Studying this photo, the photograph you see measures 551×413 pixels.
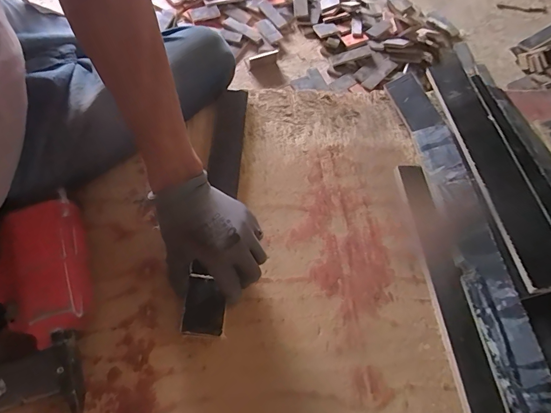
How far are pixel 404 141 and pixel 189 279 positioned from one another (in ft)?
1.319

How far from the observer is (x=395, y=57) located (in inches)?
63.60

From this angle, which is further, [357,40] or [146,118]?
[357,40]

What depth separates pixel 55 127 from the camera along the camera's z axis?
0.389 m

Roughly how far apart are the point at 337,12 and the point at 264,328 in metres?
1.722

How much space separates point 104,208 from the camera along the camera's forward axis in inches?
18.64

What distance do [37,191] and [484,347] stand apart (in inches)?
20.64

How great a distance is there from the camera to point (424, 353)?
1.451 feet

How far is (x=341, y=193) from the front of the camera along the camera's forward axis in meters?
0.539

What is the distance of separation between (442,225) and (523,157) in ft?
0.457

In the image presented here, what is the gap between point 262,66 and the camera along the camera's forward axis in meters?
1.593

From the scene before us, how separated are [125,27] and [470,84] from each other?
0.526 meters

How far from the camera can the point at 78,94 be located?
41.8 cm

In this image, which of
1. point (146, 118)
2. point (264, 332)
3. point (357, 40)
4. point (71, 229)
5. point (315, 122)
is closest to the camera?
point (146, 118)

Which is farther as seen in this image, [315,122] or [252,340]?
[315,122]

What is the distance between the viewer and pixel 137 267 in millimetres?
437

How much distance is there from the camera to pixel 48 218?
372mm

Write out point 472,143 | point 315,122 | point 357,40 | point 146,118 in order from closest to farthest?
1. point 146,118
2. point 472,143
3. point 315,122
4. point 357,40

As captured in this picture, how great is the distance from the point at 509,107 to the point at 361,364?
48.1 centimetres

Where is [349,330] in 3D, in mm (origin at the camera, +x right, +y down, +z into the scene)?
(84, 146, 443)

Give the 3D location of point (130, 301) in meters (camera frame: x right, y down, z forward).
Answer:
(-0.175, 0.115, 0.417)

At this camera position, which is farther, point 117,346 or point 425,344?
point 425,344

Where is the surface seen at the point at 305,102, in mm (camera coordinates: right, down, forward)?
(47, -173, 615)
